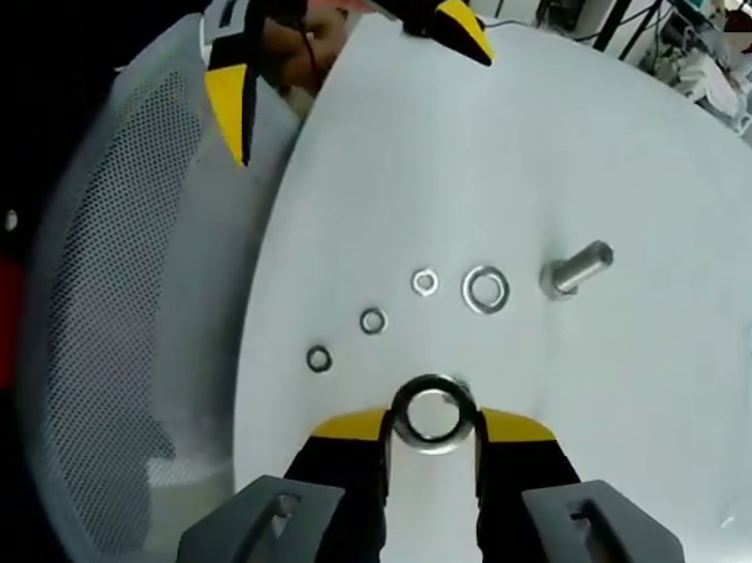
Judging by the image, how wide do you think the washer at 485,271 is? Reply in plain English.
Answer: Best guess: 3.5 cm.
